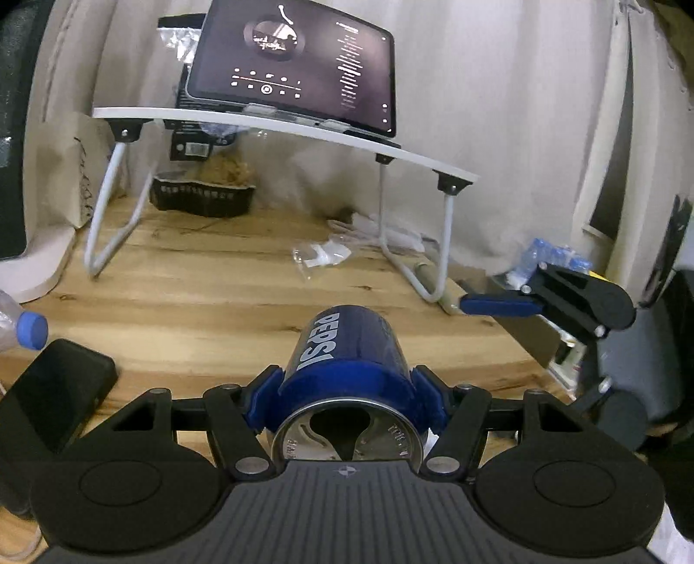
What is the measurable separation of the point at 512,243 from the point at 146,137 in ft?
3.25

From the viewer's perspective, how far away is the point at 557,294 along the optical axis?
0.674 ft

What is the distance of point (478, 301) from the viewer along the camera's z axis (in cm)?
21.2

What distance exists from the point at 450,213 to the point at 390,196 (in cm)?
37.1

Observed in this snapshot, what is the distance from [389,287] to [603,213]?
1.30 meters

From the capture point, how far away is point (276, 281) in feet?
1.45

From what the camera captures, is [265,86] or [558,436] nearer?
[558,436]

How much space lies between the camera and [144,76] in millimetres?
456

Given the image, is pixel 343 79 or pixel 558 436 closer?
pixel 558 436

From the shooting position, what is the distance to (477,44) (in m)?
0.57

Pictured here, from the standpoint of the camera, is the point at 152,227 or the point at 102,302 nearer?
the point at 102,302

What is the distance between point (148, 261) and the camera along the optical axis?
39.3 cm

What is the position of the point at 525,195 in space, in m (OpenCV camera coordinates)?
(0.511, -0.281, 0.800)

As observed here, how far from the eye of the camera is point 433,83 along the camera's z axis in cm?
60.8

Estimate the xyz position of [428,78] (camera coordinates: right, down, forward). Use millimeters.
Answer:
(183, -485, 600)

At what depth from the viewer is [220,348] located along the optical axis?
0.968 ft

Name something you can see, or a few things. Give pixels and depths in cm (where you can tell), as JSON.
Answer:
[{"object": "white stand", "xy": [278, 126], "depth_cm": 27.8}, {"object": "water bottle", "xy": [20, 326]}]

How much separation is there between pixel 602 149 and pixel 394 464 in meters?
1.43
